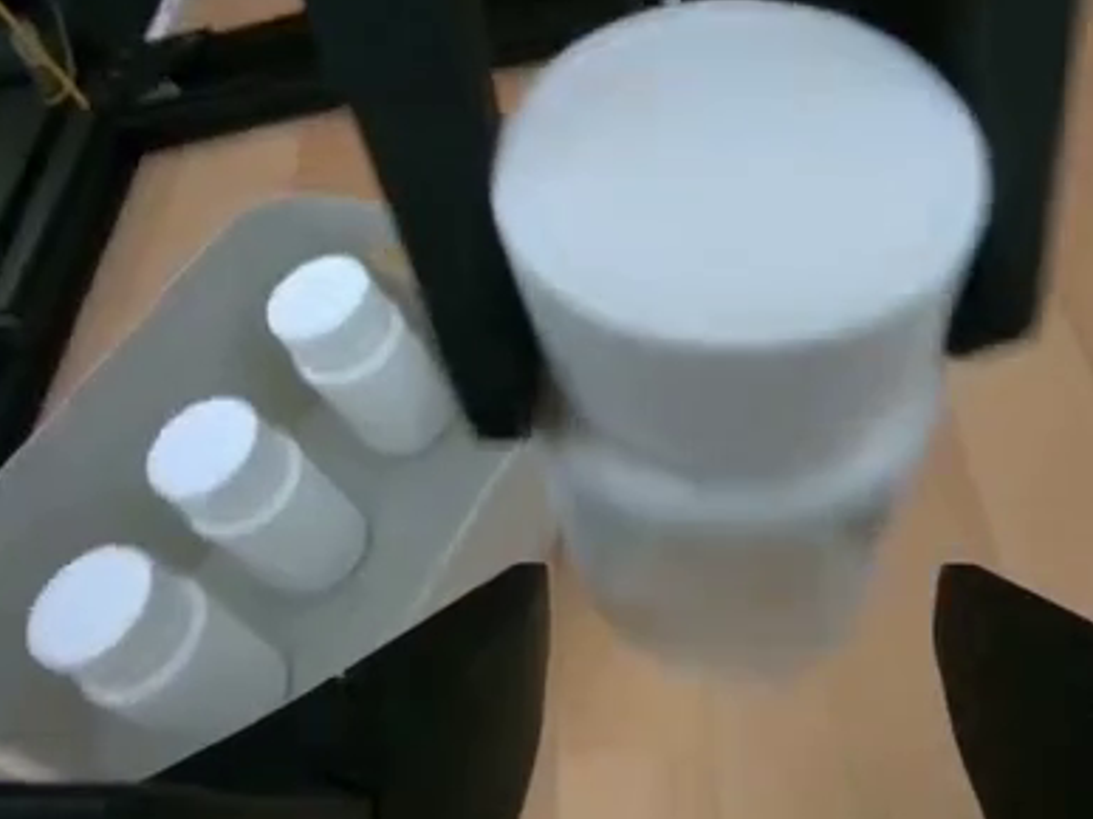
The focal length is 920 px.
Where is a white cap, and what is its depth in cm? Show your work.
Pixel: (334, 314)
Edges: (297, 272), (366, 361)
Apparent span = √((366 - 297)² + (361 - 272)²) = 113 px
True span ≈ 3.7 cm
Depth = focal length × true span / apparent span = 920 × 3.7 / 113 = 30.1 cm
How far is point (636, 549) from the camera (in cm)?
8.1
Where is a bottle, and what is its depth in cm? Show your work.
Pixel: (365, 365)
Edges: (292, 272), (431, 439)
Apparent span = √((431 - 292)² + (439 - 272)²) = 217 px
True span ≈ 7.4 cm
Depth = focal length × true span / apparent span = 920 × 7.4 / 217 = 31.4 cm
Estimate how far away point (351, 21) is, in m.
0.064
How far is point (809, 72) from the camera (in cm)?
6.6
